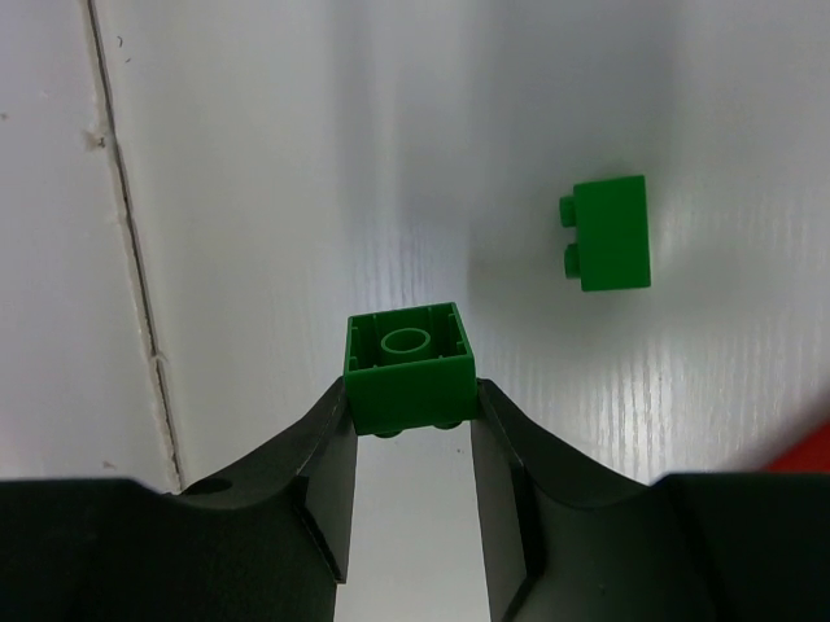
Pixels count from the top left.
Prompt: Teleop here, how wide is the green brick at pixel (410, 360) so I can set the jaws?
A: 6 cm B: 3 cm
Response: B

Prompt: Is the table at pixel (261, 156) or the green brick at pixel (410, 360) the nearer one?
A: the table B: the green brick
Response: B

